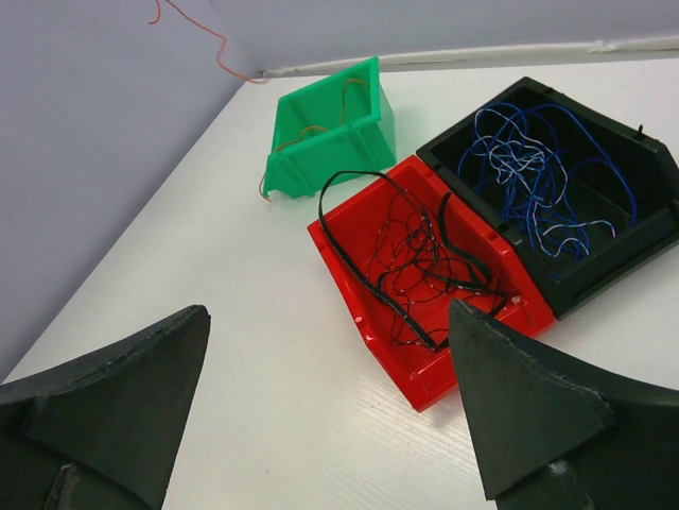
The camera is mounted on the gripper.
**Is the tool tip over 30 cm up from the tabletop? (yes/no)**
No.

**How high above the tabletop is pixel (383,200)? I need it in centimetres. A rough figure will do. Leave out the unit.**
6

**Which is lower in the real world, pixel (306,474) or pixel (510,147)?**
pixel (306,474)

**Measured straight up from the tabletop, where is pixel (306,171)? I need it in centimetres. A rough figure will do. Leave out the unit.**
4

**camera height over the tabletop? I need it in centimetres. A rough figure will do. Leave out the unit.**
33

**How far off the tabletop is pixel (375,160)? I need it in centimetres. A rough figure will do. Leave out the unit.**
2

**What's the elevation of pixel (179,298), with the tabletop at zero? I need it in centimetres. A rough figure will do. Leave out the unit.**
0

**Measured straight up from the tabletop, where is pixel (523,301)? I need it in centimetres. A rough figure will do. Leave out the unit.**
5

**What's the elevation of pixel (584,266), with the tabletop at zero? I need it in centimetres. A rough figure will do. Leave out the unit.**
4

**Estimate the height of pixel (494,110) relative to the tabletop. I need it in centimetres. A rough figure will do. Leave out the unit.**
8

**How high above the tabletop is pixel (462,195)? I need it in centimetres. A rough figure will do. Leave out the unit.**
8

